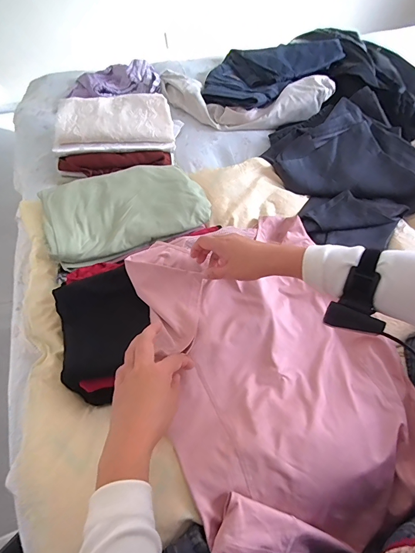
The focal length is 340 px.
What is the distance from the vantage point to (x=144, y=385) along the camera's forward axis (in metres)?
0.384

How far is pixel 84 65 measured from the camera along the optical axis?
2.107 metres

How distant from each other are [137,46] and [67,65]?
44.5 centimetres

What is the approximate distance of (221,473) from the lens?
1.335 ft

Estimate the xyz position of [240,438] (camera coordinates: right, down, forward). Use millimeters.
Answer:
(43, 209, 430)

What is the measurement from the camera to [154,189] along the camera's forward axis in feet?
2.216

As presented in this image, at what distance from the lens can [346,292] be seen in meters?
0.411

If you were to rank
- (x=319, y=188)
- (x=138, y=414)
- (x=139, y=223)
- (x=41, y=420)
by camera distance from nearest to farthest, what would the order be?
(x=138, y=414) → (x=41, y=420) → (x=139, y=223) → (x=319, y=188)

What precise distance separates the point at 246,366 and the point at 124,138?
1.854 feet

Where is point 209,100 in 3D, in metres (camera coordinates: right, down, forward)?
(0.007, -0.481, 0.921)

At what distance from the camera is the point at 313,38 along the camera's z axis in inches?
41.62

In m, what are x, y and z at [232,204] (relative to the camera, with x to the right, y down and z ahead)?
(0.053, -0.150, 0.698)

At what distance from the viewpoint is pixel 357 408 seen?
1.550 feet

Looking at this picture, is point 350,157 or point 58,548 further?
point 350,157

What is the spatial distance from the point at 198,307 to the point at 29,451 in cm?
28.8

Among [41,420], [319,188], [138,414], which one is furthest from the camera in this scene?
[319,188]

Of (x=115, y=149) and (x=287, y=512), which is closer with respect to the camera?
(x=287, y=512)

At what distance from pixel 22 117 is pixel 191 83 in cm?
46.5

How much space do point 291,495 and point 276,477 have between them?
0.030m

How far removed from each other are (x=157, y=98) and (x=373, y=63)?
713mm

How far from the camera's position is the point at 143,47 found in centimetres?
207.6

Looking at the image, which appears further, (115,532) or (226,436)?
(226,436)

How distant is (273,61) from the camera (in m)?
0.978
